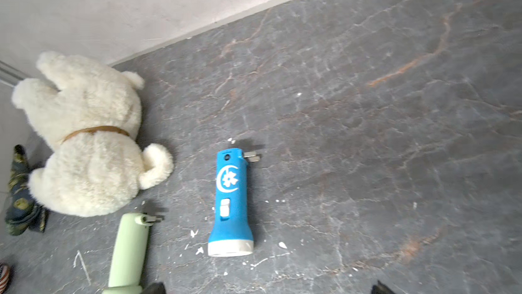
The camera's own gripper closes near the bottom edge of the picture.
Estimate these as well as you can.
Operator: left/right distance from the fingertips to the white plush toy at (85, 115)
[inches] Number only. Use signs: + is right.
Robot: -10.4
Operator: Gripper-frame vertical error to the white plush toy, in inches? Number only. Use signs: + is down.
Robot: -0.8
